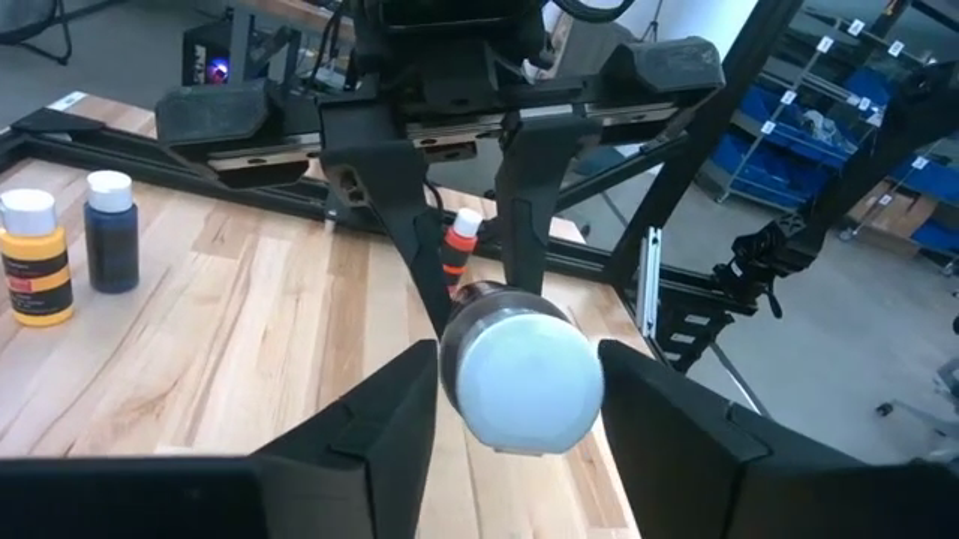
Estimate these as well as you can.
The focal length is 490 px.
Prompt: What's the distance between the gripper's fingertips and the white cap @ x=531, y=369? Say it as you would aloud.
Response: One inch.

